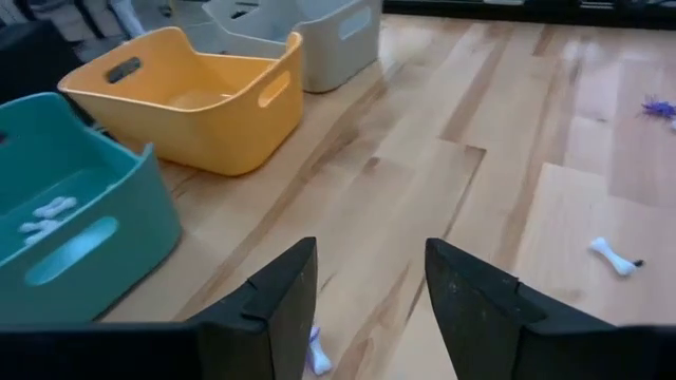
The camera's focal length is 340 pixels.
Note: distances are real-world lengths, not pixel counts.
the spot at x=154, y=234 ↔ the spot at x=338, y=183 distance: 14.0 cm
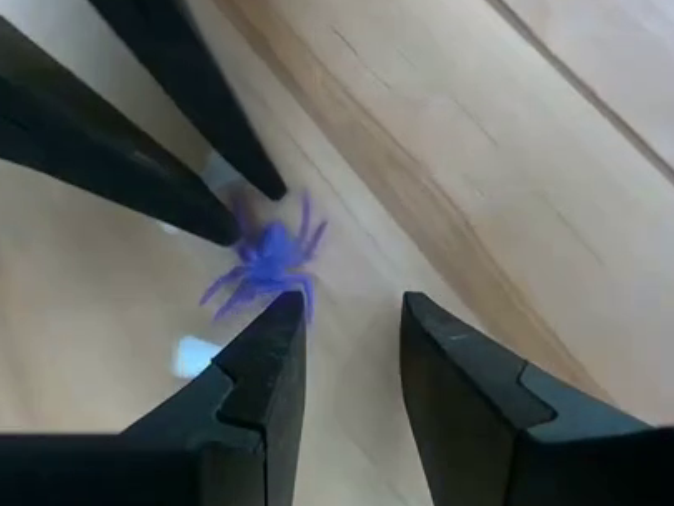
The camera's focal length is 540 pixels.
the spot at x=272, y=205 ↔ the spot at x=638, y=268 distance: 7.5 cm
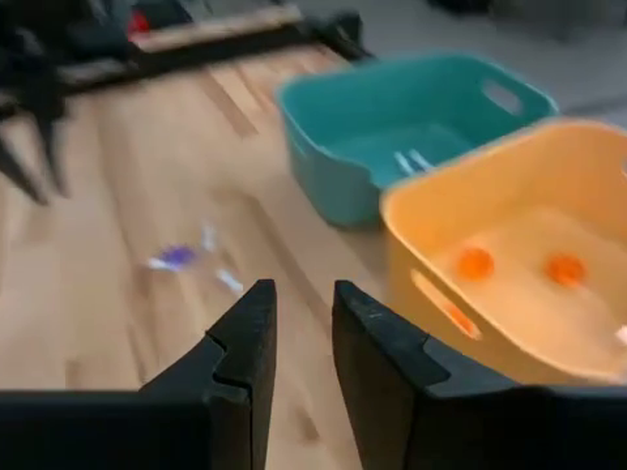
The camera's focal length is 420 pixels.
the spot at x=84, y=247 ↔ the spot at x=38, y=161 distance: 16.9 cm
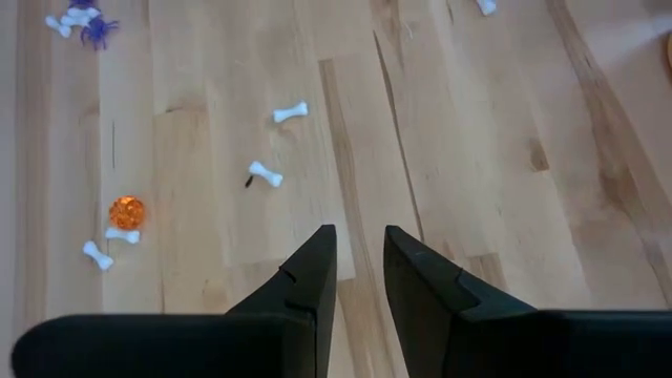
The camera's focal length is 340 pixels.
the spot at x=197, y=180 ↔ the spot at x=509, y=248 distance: 21.0 cm
